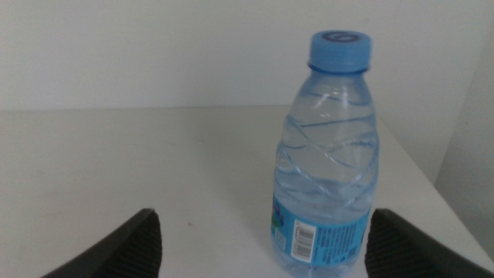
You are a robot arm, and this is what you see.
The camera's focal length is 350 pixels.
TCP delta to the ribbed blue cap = right: 4.0 centimetres, up: 5.3 centimetres and forward: 7.9 centimetres
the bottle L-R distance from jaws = right: 3.9 centimetres
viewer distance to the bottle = 19.5 centimetres
